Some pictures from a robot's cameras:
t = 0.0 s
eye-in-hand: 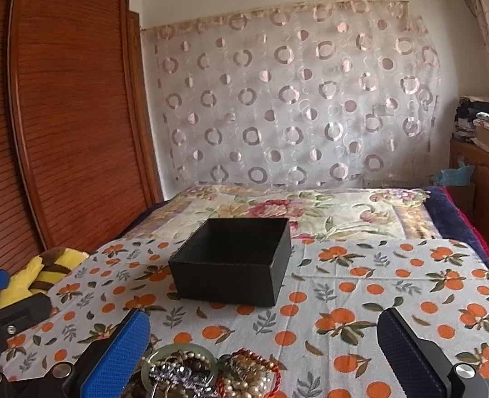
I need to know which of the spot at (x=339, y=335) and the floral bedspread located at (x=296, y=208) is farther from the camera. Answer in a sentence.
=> Of the spot at (x=339, y=335) and the floral bedspread located at (x=296, y=208), the camera is farther from the floral bedspread located at (x=296, y=208).
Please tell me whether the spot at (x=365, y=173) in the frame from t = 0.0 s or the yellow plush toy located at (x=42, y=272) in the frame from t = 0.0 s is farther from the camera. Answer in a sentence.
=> Of the spot at (x=365, y=173) in the frame from t = 0.0 s and the yellow plush toy located at (x=42, y=272) in the frame from t = 0.0 s, the one sitting further away is the spot at (x=365, y=173) in the frame from t = 0.0 s.
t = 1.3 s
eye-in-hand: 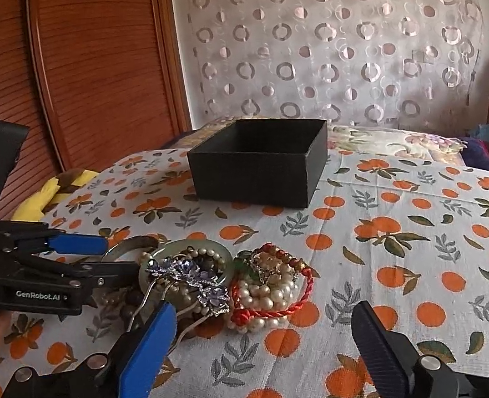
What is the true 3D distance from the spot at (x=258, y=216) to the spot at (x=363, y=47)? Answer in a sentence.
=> The Euclidean distance from the spot at (x=258, y=216) to the spot at (x=363, y=47) measures 199.0 cm.
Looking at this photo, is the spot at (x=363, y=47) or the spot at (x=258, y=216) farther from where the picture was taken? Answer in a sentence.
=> Of the spot at (x=363, y=47) and the spot at (x=258, y=216), the one with the larger depth is the spot at (x=363, y=47).
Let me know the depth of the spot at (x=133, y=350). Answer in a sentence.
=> The depth of the spot at (x=133, y=350) is 7.2 cm.
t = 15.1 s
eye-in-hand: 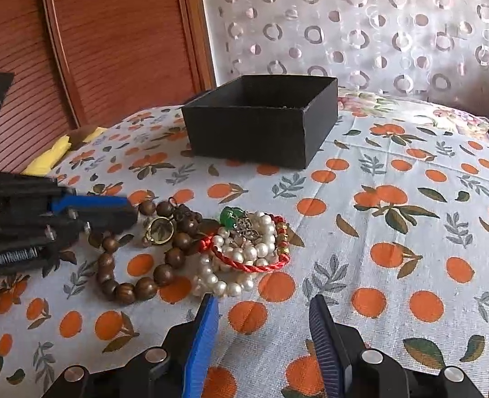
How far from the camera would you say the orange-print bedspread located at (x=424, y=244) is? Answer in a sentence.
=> From the viewpoint of this photo, the orange-print bedspread located at (x=424, y=244) is 15.5 cm away.
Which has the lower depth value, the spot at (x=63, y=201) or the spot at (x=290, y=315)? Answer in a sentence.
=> Between the spot at (x=63, y=201) and the spot at (x=290, y=315), the one closer to the camera is the spot at (x=290, y=315).
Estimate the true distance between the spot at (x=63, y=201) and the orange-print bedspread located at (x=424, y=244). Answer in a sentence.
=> In the real scene, the spot at (x=63, y=201) and the orange-print bedspread located at (x=424, y=244) are separated by 24.6 cm, point to point.
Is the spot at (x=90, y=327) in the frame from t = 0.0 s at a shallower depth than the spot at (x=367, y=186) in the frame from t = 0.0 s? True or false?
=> true
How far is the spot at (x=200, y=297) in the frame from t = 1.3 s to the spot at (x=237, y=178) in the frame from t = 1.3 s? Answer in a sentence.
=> The distance separating the spot at (x=200, y=297) in the frame from t = 1.3 s and the spot at (x=237, y=178) in the frame from t = 1.3 s is roughly 14.9 cm.
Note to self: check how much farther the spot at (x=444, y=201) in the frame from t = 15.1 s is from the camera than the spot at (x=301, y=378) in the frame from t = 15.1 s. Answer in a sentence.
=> Along the optical axis, the spot at (x=444, y=201) in the frame from t = 15.1 s is offset behind the spot at (x=301, y=378) in the frame from t = 15.1 s by 7.8 cm.
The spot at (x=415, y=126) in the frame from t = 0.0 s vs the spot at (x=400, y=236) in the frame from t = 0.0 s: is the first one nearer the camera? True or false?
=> false
